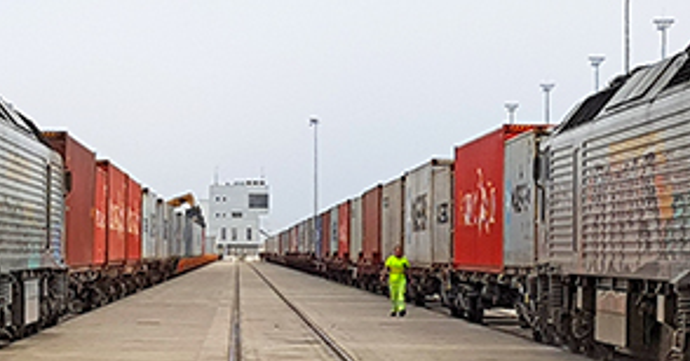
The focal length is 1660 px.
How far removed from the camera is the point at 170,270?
7279cm

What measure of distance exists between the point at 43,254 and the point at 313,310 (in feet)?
44.6

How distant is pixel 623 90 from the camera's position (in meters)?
21.1

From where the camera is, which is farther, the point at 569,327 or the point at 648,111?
the point at 569,327

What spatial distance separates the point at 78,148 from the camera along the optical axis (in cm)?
3390

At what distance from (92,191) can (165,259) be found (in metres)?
32.0

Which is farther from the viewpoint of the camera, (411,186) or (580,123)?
(411,186)

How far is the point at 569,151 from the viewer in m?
22.7

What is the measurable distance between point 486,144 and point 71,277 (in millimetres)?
8649

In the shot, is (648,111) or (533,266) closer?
(648,111)

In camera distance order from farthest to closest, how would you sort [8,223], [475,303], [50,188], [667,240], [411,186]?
[411,186], [475,303], [50,188], [8,223], [667,240]

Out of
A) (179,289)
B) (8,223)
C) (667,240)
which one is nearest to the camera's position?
(667,240)

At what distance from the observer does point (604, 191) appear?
66.3 ft

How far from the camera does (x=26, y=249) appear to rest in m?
24.1

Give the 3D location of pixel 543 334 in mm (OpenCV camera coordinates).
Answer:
(3100, 2404, 25752)

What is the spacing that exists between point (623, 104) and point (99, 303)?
22870 millimetres

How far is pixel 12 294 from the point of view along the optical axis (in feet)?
78.0

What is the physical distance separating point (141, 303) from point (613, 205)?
25.7 metres

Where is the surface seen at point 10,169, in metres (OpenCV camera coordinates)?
(-4.55, -0.14, 22.73)

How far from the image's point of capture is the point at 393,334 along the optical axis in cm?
2868

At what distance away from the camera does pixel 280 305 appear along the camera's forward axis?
138 ft

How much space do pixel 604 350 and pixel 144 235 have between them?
33.3 m

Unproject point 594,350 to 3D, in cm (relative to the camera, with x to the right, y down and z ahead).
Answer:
(342, 233, 2249)
